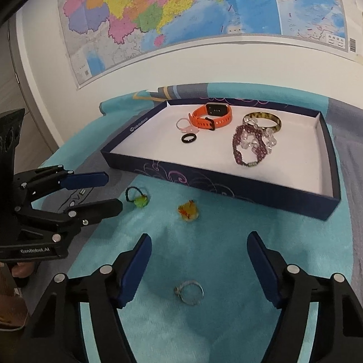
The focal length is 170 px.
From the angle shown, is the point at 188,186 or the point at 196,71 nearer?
the point at 188,186

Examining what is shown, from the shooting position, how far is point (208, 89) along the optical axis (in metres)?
0.33

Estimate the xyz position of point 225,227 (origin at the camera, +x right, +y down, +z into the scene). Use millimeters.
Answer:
(37, 39, 137)

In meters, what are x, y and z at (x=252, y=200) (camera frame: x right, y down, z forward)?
(0.063, 0.017, 0.144)

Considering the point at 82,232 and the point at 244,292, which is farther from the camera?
the point at 82,232

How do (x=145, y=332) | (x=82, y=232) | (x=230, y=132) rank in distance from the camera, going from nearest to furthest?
(x=145, y=332), (x=82, y=232), (x=230, y=132)

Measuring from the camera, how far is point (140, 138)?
285 mm

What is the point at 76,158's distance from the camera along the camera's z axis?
33.0cm

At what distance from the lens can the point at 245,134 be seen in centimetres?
20.6

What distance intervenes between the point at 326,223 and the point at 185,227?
131mm

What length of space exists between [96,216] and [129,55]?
46.9 centimetres

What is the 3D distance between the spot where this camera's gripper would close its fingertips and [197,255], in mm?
14

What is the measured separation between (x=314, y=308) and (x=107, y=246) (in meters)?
0.19

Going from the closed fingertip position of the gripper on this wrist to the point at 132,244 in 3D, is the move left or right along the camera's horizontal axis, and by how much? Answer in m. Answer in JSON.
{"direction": "left", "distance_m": 0.060}

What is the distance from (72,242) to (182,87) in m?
0.38

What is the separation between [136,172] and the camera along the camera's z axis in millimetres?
223

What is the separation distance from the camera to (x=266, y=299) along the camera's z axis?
0.283 feet

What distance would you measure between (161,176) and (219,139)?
9.8cm

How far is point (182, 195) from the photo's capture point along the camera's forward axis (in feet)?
0.58

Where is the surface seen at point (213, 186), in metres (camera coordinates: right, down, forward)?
(0.030, 0.005, 0.159)

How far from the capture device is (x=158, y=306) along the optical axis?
102mm

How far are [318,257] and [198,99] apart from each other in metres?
0.31

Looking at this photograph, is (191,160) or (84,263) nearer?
(84,263)

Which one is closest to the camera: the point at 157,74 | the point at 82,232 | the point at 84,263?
the point at 84,263

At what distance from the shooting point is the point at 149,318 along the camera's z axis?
3.80 inches

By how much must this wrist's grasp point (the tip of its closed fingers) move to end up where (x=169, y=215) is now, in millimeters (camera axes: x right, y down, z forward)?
(-25, -13, 37)

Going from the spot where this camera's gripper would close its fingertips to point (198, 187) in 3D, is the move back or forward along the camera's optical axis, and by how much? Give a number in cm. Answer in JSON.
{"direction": "forward", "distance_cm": 4.8}
